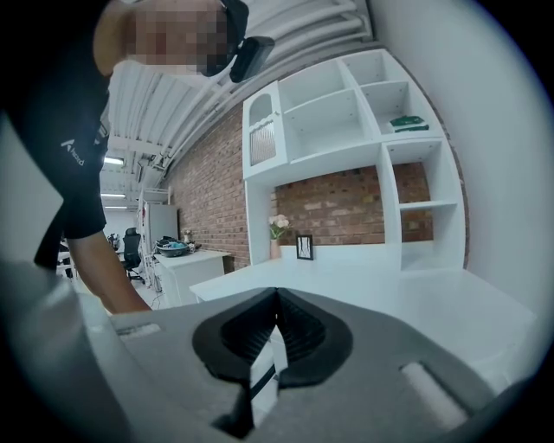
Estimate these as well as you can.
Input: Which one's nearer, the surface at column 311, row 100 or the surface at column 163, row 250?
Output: the surface at column 311, row 100
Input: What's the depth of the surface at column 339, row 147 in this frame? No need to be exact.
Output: about 513 millimeters
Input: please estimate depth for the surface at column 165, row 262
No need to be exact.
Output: about 963 millimeters
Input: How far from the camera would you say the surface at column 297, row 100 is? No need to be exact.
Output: about 865 millimeters
